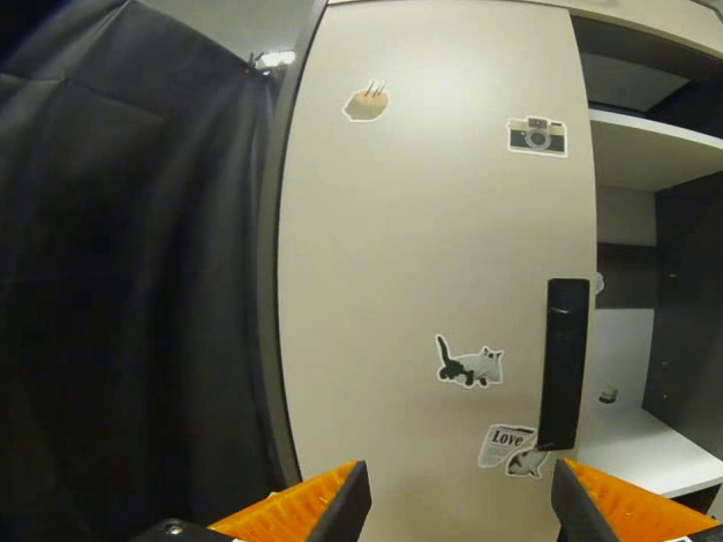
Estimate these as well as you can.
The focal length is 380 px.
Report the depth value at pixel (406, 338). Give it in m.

Relative to the camera, pixel (406, 338) sits at a depth of 0.264 m.

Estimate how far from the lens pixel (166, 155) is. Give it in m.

The z-distance from the camera to pixel (166, 155) is 0.690 m.

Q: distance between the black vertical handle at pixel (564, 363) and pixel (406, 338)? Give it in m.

Between the black vertical handle at pixel (564, 363) and pixel (406, 338), the distance is 0.115 m.

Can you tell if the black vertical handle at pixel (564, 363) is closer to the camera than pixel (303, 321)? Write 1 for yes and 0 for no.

1

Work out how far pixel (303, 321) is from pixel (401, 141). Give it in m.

A string stretched from pixel (303, 321) to pixel (401, 141) would measure 0.173 m.

